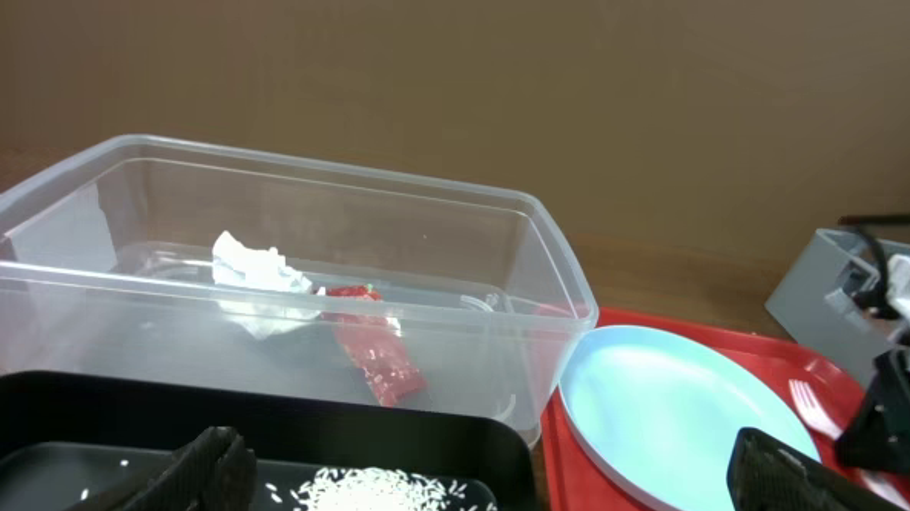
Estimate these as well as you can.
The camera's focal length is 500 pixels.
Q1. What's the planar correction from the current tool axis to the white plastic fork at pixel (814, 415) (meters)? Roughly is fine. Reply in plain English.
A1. Aligning the claw with the white plastic fork at pixel (814, 415) in gripper coordinates takes 0.26 meters right and 0.21 meters down.

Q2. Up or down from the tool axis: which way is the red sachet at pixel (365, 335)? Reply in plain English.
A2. In gripper coordinates, pointing straight at the red sachet at pixel (365, 335) requires the gripper to move down.

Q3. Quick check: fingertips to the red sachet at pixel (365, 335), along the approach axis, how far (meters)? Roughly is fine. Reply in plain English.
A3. Counting only the direction the gripper points, the red sachet at pixel (365, 335) is ahead of the jaw tips by 0.14 meters.

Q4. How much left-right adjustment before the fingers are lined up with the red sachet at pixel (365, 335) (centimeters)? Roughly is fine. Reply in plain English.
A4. The sideways correction needed to align the end effector with the red sachet at pixel (365, 335) is 6 centimeters left.

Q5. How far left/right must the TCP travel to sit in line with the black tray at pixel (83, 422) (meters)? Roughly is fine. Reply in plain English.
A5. Lining my fingers up with the black tray at pixel (83, 422) takes a sideways move of 0.20 meters left.

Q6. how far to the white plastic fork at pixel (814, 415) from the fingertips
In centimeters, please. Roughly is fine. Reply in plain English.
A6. Measured at the fingertips, my distance to the white plastic fork at pixel (814, 415) is 41 centimeters.

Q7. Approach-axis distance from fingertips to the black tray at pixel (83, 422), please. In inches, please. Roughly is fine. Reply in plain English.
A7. Along the tool axis, the black tray at pixel (83, 422) sits beyond the tool tip by 5 inches.

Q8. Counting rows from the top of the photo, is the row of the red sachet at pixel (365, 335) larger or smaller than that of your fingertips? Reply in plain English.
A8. The row number is smaller for the red sachet at pixel (365, 335).

